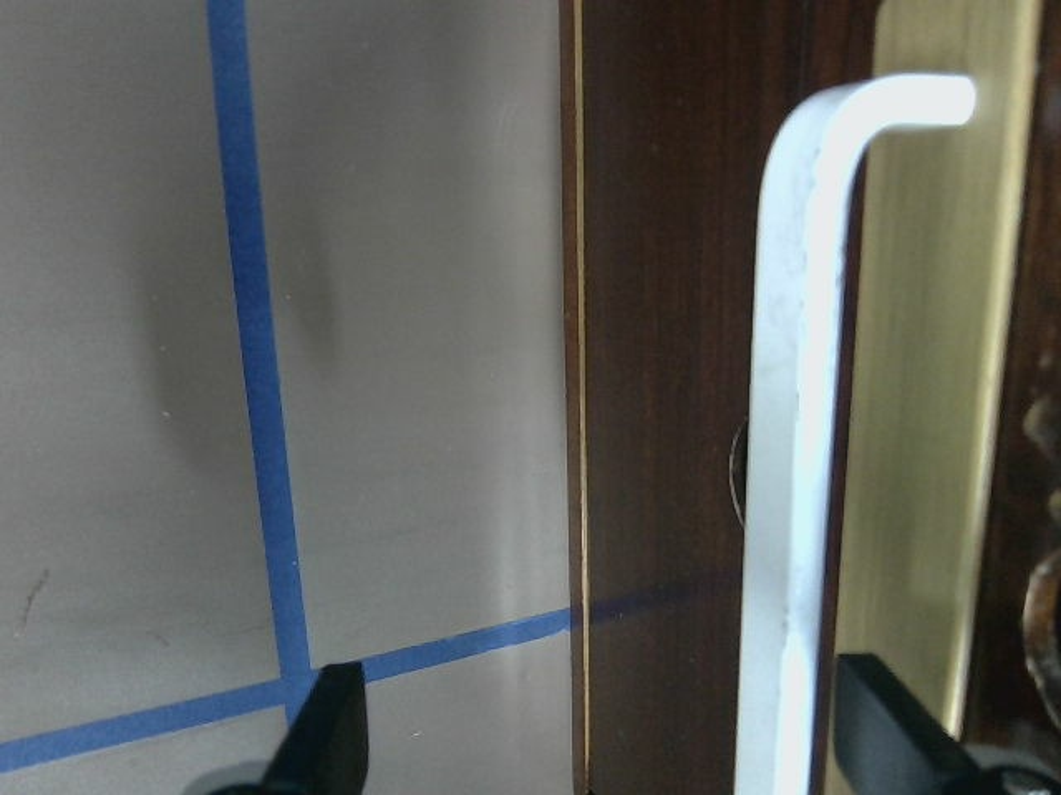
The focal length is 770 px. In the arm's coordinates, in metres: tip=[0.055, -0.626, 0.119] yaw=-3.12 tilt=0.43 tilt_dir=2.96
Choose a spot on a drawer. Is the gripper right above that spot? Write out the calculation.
Drawer: pixel (663, 330)
Where the gripper would land: (428, 504)
Offset right in the picture ≈ 0.055 m
Offset up in the picture ≈ 0.064 m
Picture right, in the arm's axes = (cos(yaw), sin(yaw)) = (cos(-3.12), sin(-3.12)) = (-1.000, -0.022)
Picture up, in the arm's axes = (-sin(yaw), cos(yaw)) = (0.022, -1.000)
Move = offset right × picture right + offset up × picture up = 0.055 × (-1.000, -0.022) + 0.064 × (0.022, -1.000) = (-0.054, -0.065) m
Goal = tip + move = (0.055, -0.626) + (-0.054, -0.065) = (0.001, -0.691) m
Distance to move = √((-0.054)² + (-0.065)²) = 0.085 m
Lined up (within 0.02 m)? 0.085 ≥ 0.02, so no
